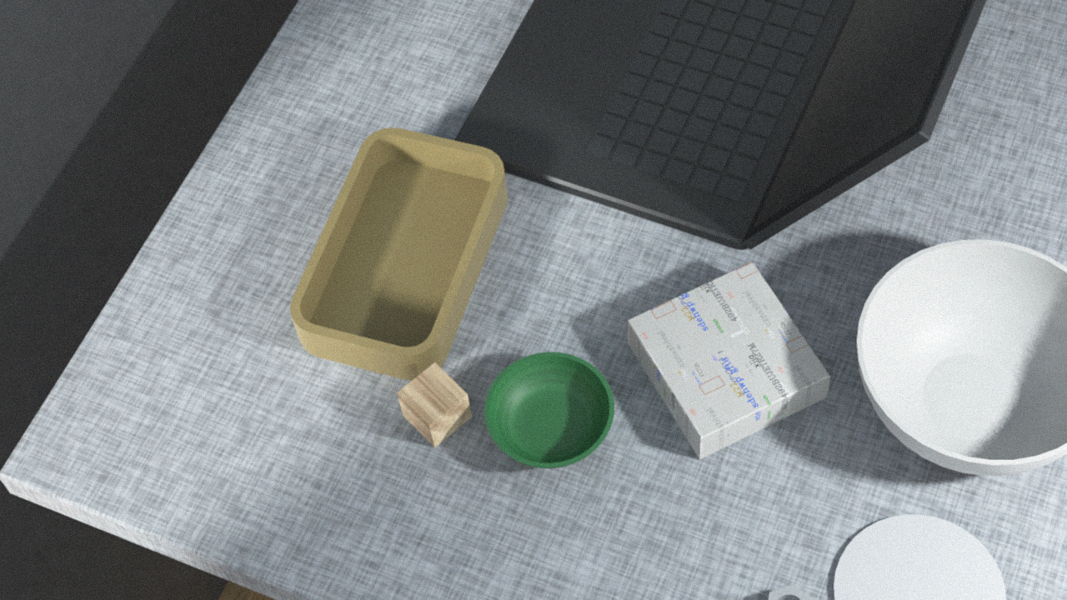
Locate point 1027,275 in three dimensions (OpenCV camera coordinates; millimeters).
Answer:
(304, -15, 1089)

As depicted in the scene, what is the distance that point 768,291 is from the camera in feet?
3.659

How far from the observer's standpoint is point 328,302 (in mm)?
1163

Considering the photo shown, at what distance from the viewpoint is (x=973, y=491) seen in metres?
1.068

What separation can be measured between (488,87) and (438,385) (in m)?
0.248

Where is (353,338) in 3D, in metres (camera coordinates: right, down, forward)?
(-0.113, 0.024, 1.113)

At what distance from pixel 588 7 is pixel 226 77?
385 millimetres

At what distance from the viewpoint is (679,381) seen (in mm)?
1086

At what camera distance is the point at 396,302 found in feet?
3.803

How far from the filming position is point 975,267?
1.098 meters

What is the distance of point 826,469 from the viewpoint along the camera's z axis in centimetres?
108.1

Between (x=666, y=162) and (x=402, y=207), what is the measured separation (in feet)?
0.594

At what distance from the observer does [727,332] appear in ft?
3.614

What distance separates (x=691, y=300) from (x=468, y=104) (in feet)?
0.779

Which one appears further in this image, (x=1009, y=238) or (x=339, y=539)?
(x=1009, y=238)

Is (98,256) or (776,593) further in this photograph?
(98,256)

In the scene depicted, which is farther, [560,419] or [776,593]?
[560,419]
